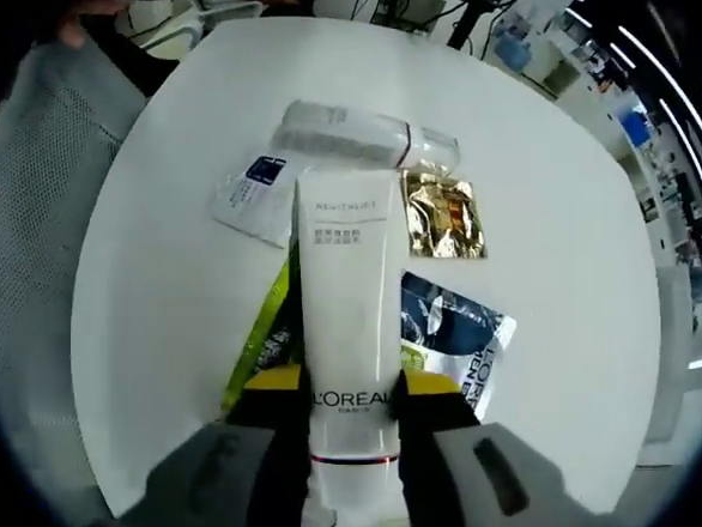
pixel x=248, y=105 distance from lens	16.7 centimetres.
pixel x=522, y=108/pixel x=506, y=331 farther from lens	Pixel x=522, y=108.
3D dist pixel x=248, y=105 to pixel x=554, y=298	31.6 centimetres.
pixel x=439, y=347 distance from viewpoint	13.8 centimetres.
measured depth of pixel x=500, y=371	14.4 centimetres.
